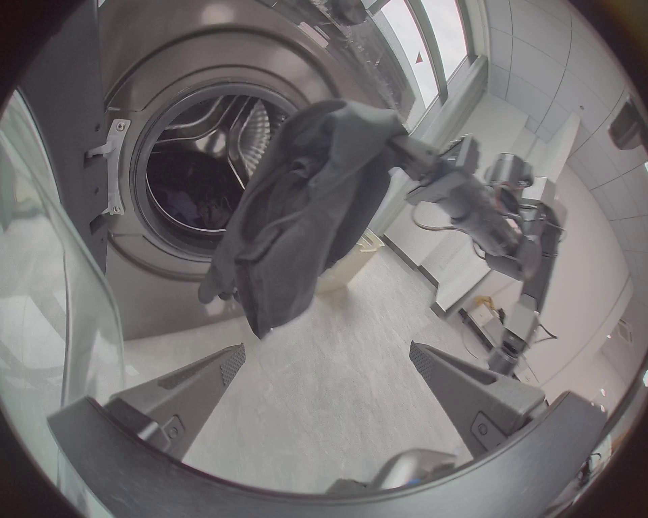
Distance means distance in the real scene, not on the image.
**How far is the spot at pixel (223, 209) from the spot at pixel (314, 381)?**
About 60.2 centimetres.

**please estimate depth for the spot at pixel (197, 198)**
About 34.4 centimetres.

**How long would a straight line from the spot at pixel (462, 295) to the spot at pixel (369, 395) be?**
About 149.4 centimetres.

